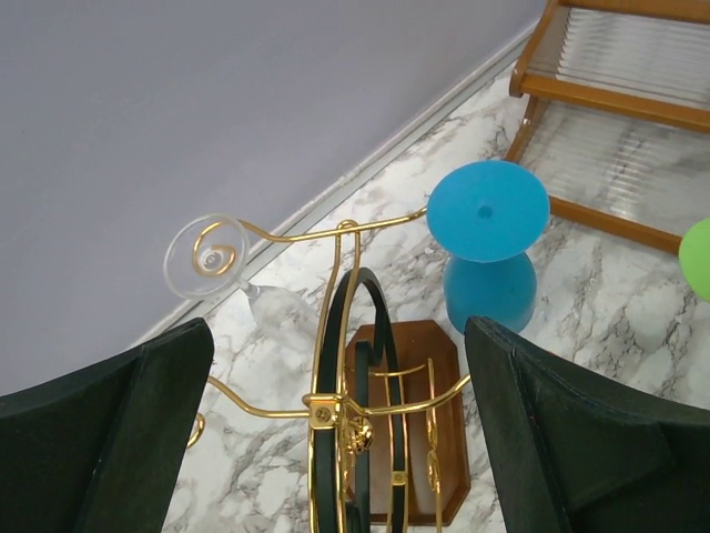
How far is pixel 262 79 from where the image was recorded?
0.470m

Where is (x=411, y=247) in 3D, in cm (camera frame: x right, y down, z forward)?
(6.8, -3.3, 57.4)

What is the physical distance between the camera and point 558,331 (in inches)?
19.13

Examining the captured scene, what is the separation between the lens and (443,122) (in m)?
0.637

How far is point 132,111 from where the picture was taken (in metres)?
0.411

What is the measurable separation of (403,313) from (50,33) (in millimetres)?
431

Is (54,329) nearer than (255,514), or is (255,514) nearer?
(255,514)

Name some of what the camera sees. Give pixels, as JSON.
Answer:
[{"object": "wire rack", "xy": [344, 410]}, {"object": "blue glass", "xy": [489, 244]}, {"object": "clear glass", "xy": [211, 255]}]

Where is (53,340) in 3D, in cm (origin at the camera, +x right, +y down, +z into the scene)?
(-38.3, 8.5, 54.0)

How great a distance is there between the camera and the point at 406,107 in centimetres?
63.6

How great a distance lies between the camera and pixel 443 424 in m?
0.466

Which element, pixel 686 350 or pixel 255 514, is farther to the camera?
pixel 255 514

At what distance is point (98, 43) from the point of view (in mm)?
358

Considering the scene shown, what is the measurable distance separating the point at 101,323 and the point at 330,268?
1.019ft

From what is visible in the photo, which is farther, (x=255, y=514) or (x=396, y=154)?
(x=396, y=154)

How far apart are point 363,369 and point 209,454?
32.6cm

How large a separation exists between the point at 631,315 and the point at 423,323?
0.228 metres

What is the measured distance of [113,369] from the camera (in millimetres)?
95
